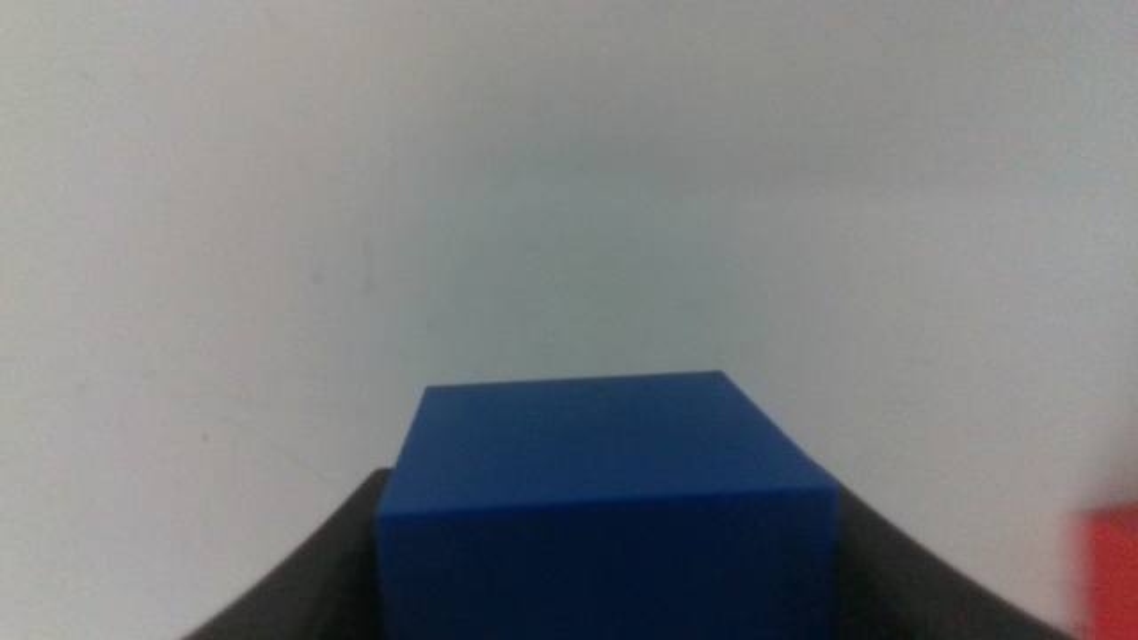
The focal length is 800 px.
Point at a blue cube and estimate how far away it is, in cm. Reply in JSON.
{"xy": [607, 507], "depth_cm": 9.4}
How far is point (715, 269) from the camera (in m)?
0.24
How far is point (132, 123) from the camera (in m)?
0.22
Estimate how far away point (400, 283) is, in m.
0.23
